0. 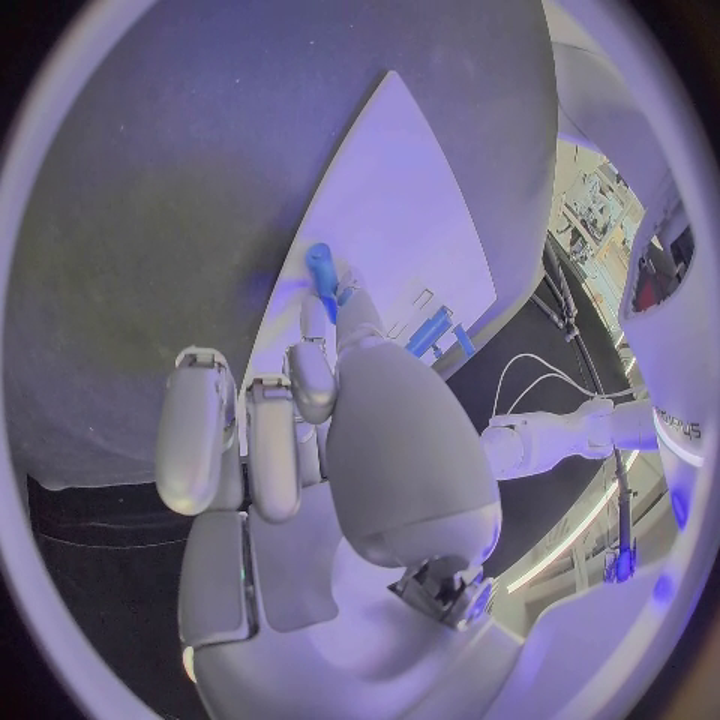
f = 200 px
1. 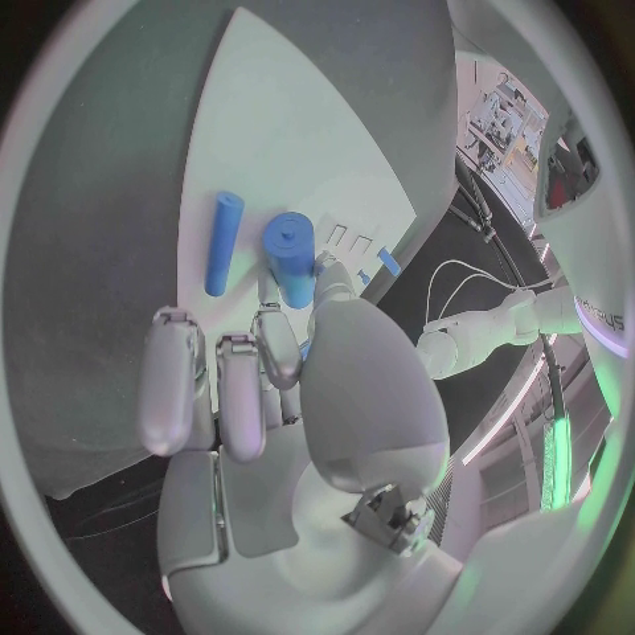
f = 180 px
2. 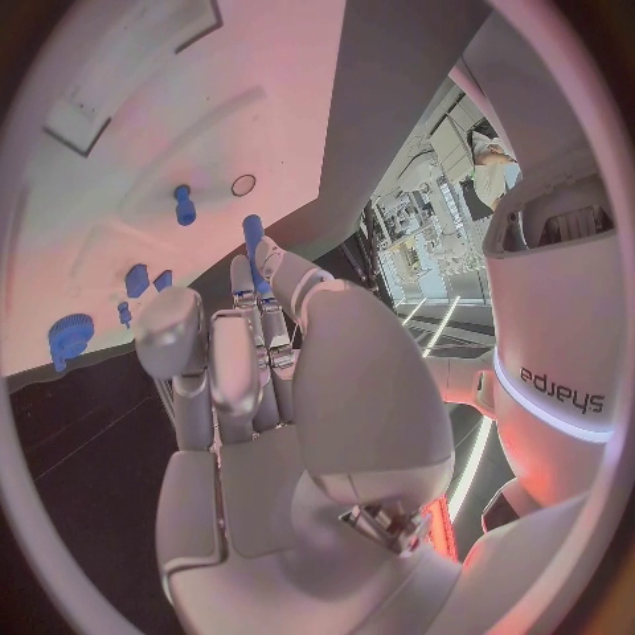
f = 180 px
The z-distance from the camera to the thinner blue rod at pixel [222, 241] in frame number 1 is 8cm.
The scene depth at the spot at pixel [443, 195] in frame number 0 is 12cm.
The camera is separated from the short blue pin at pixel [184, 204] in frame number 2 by 9cm.
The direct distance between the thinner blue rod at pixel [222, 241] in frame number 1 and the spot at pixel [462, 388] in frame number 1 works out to 127cm.
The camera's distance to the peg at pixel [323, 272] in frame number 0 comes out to 11cm.
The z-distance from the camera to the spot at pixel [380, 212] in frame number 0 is 11cm.
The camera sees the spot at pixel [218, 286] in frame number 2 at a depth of 32cm.
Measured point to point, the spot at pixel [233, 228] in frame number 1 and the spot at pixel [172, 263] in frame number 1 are 4cm apart.
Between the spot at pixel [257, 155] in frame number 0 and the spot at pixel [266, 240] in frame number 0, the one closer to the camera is the spot at pixel [257, 155] in frame number 0.
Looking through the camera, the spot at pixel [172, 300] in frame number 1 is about 10cm away.
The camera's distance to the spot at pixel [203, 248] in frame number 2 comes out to 17cm.
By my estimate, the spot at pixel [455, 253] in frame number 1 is 60cm from the camera.
